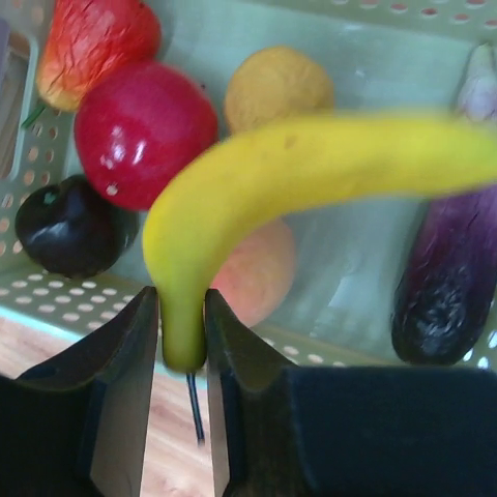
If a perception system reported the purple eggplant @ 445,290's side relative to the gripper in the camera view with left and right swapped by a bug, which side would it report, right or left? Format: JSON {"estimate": "left"}
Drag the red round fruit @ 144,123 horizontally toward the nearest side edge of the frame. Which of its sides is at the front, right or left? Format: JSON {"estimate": "left"}
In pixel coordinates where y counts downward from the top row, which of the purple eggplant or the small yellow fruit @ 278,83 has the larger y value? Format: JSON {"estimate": "the purple eggplant"}
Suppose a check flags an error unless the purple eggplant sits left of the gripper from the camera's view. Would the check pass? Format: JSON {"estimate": "no"}
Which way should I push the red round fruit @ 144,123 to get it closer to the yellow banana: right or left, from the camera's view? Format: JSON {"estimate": "right"}
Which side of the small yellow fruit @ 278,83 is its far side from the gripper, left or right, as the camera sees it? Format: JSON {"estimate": "right"}
